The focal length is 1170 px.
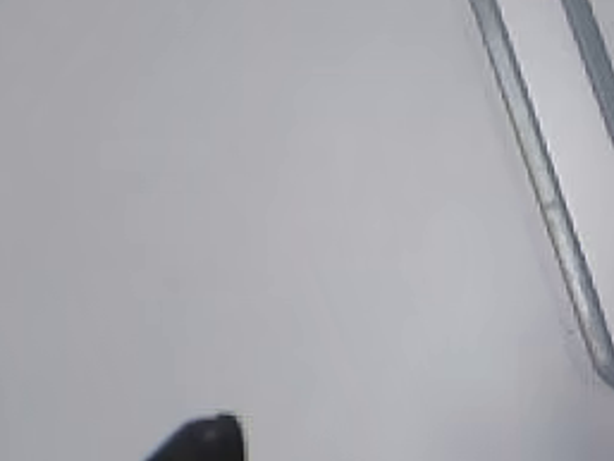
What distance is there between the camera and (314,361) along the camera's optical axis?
377 millimetres

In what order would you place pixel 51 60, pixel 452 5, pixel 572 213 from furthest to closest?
pixel 51 60 → pixel 452 5 → pixel 572 213

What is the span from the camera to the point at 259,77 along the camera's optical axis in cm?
39.3

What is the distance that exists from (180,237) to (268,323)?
0.04 metres

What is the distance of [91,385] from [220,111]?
3.88 inches

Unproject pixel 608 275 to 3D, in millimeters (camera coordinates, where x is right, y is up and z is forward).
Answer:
(91, -14, 350)

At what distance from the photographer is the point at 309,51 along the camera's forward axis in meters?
0.39

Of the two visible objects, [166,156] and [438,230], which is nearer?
[438,230]

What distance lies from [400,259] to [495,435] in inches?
2.48

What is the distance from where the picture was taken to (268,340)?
38.2 cm

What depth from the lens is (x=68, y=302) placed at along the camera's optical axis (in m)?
0.40

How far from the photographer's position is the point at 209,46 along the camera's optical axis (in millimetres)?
399

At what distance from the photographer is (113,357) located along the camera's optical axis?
39.4 cm

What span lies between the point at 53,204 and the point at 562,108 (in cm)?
17.2

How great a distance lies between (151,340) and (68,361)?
29 mm

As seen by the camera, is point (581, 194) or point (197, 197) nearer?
point (581, 194)

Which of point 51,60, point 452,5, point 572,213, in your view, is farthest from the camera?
point 51,60

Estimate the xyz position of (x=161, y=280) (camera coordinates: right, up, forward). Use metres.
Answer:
(-0.047, -0.016, 0.393)

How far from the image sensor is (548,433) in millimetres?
356

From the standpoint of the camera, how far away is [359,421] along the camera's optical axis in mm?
371

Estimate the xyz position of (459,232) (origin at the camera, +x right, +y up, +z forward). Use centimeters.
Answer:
(4.8, -0.1, 37.0)

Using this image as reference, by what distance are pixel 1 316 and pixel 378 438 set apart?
0.437 feet
